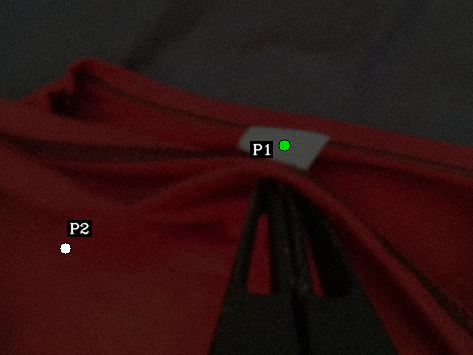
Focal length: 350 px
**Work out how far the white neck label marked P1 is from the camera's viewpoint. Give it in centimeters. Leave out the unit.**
11.8

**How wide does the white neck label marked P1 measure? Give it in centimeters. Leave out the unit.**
1.2

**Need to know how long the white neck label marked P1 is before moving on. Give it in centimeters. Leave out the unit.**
2.7

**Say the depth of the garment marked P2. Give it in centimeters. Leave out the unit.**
13.4

